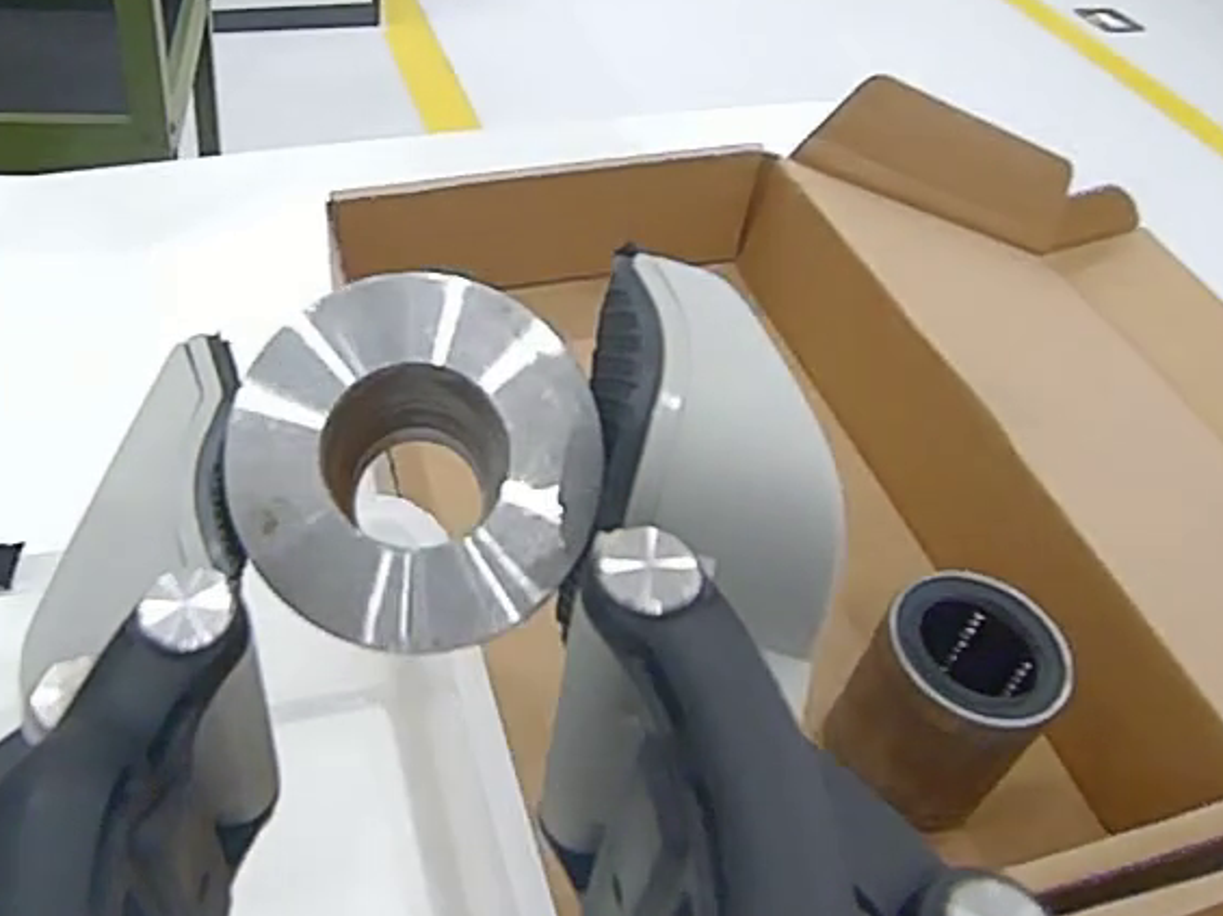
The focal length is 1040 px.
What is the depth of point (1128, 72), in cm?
203.0
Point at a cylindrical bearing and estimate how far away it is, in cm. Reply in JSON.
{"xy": [291, 460], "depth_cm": 10.5}
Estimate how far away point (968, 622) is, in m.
0.31
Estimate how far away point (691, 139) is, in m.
0.61
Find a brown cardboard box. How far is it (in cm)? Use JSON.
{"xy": [1003, 278], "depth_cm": 50.3}
